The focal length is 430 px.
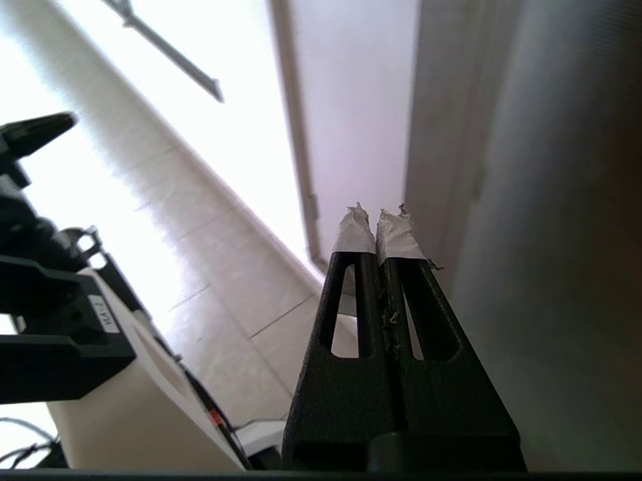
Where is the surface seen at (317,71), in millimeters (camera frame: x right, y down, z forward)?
(-6, -348, 880)

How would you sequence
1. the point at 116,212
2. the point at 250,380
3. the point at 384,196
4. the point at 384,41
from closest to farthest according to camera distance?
the point at 384,41 → the point at 384,196 → the point at 250,380 → the point at 116,212

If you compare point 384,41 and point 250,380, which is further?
point 250,380

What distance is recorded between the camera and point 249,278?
1.755 m

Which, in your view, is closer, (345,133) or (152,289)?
(345,133)

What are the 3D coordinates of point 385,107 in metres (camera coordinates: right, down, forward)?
(0.114, -0.237, 0.757)

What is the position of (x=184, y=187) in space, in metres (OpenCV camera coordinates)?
(-0.673, -0.263, 2.140)

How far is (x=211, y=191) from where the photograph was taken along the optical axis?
6.890 feet

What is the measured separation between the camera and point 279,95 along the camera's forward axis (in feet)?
3.344

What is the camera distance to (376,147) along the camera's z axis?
2.772 feet

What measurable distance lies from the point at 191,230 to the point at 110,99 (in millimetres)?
1236

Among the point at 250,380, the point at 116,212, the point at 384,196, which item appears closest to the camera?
the point at 384,196

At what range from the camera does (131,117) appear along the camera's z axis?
2.489m

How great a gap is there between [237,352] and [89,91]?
6.794 ft

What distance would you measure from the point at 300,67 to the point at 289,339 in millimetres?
965

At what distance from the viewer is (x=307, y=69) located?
911mm

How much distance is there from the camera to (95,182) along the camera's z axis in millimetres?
2213

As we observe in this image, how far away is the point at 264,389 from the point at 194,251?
0.724 m

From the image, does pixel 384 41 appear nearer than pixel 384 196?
Yes

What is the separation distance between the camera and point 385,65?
70.4cm

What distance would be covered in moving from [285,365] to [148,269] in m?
0.768

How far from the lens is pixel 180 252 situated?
1.881 meters

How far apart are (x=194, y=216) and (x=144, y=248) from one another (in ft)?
0.852
